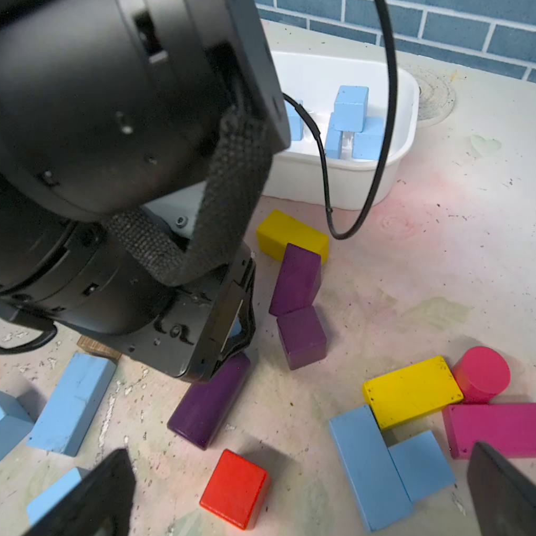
Q1. Is the blue block near [64, 421] thinner than 2.5 inches across? True or false?
A1. True.

Q2. Is the yellow block near [404, 395] on the right-hand or left-hand side of the blue block near [64, 421] in this picture?
A2. Right.

